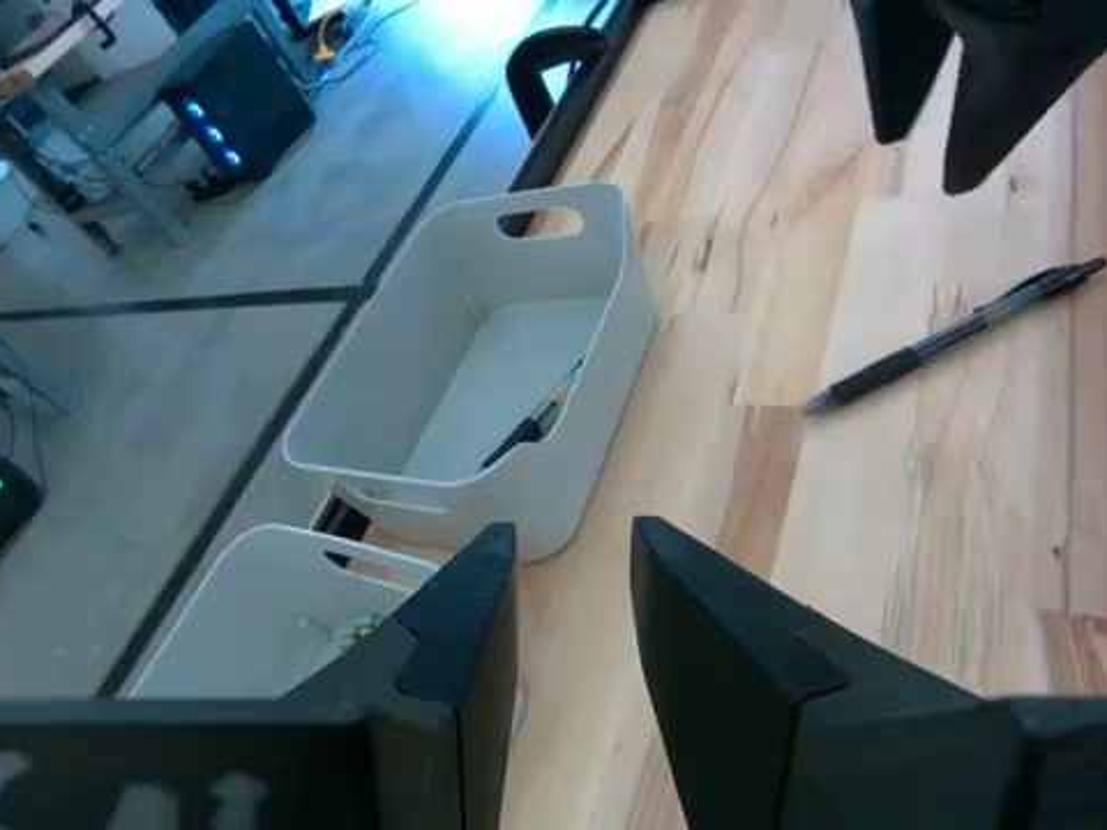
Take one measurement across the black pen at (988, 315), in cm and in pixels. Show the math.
True size ~ 14.2 cm
Edge pixels: (803, 410), (1101, 258)
Apparent size = sqrt((1101 - 803)**2 + (410 - 258)**2) = 335 px
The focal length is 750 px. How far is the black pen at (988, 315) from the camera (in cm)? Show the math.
Distance = focal length * true size / apparent size = 750 * 14.2 / 335 = 31.8 cm
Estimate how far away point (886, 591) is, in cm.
28.6
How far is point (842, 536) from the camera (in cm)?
30.7
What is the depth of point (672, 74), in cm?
60.1
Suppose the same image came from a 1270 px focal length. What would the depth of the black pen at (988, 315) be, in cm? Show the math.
Distance = focal length * true size / apparent size = 1270 * 14.2 / 335 = 53.8 cm
